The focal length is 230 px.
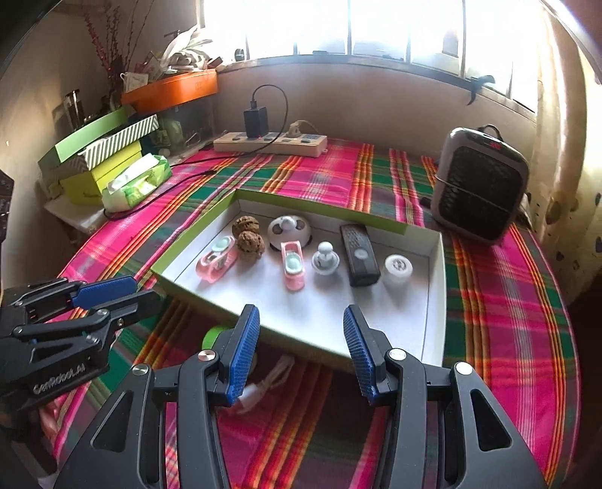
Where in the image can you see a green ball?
(213, 337)

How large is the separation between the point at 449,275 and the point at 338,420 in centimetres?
18.0

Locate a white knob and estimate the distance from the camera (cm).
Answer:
(326, 258), 20.2 cm

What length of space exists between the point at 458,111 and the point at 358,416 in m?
0.60

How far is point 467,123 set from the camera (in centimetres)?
37.6

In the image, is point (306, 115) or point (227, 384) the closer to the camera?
point (227, 384)

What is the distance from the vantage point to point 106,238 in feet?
0.90

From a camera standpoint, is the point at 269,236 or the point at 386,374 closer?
the point at 386,374

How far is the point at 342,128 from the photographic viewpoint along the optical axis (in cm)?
50.7

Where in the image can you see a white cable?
[271,376]

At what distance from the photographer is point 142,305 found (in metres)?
0.12

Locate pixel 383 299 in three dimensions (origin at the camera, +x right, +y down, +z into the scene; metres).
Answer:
(0.074, 0.042, 0.191)

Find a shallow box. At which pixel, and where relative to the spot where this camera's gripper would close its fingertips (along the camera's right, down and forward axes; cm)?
[196, 233], offset (-10.9, -5.6, 9.5)

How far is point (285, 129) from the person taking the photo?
0.56 metres

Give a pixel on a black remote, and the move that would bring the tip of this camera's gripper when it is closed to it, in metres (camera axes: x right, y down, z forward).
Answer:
[359, 254], offset (0.052, -0.034, 0.071)

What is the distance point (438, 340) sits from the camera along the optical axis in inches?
5.28

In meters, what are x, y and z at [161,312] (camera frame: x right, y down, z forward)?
(-0.131, 0.057, 0.187)

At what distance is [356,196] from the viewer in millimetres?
315

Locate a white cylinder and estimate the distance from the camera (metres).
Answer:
(397,269), 0.191 metres

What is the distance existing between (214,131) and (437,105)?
0.61 m

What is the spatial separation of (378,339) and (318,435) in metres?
0.09

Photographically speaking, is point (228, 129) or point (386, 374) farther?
point (228, 129)

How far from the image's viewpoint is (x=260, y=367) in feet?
0.51
